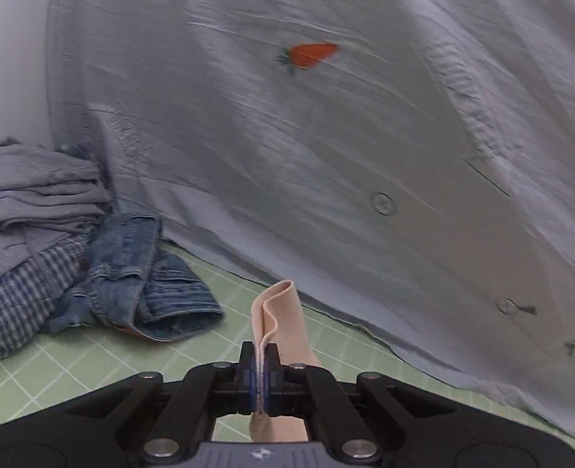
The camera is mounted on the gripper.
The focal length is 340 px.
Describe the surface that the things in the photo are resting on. a green surface with a pale grid of lines
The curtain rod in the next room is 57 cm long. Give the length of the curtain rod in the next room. 57 cm
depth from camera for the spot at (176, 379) 289 millimetres
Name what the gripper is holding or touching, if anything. a piece of peach fabric
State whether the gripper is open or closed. The gripper is closed, with fabric pinched between its fingers.
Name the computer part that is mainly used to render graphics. the graphics card (GPU)
